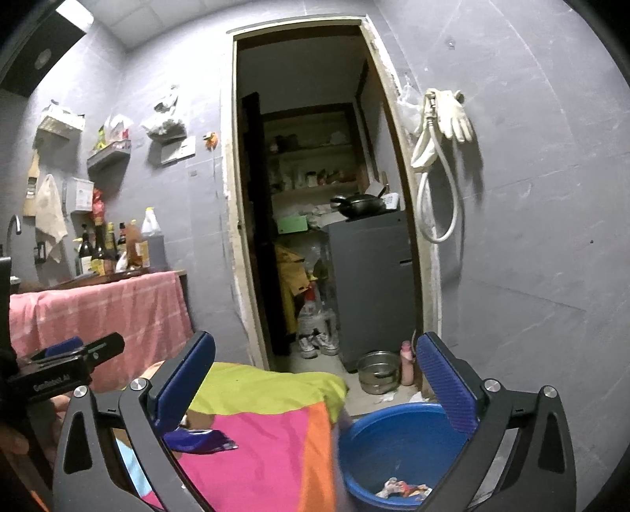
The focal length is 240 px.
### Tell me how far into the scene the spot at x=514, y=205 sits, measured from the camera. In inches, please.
18.4

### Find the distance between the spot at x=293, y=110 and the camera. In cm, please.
201.3

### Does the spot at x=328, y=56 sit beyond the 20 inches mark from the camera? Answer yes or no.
Yes.

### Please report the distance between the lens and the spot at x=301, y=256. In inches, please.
80.3

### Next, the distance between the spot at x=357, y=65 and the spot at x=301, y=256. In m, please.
1.678

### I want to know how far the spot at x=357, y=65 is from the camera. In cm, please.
139.9

